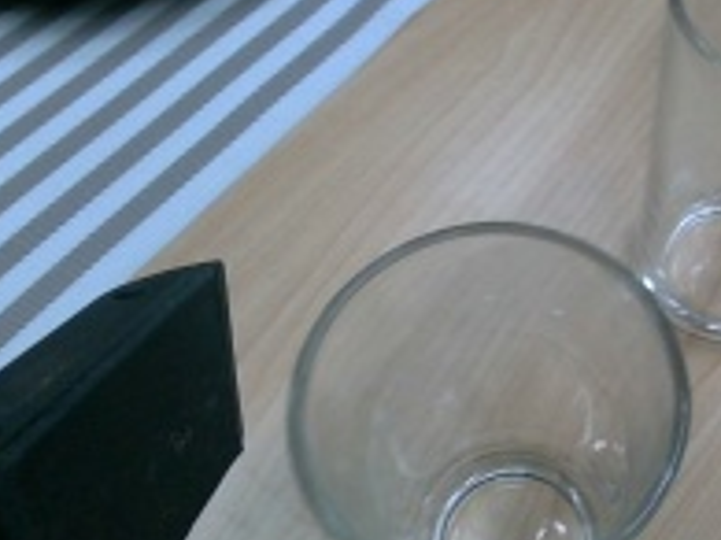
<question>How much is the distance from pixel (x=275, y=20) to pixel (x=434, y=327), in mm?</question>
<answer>Close to 215 mm.</answer>
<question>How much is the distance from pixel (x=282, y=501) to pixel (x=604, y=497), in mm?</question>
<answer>Close to 92 mm.</answer>
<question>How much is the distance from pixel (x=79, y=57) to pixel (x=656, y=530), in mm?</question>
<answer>Close to 289 mm.</answer>
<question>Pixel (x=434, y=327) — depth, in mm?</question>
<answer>It's 174 mm away.</answer>
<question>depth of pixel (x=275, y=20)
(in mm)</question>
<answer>Somewhere near 348 mm.</answer>
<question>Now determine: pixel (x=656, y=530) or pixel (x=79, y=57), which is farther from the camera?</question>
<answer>Pixel (x=79, y=57) is more distant.</answer>
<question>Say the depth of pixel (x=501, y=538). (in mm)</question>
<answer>214 mm from the camera.</answer>
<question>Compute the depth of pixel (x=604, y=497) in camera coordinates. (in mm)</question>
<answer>Pixel (x=604, y=497) sits about 200 mm away.</answer>
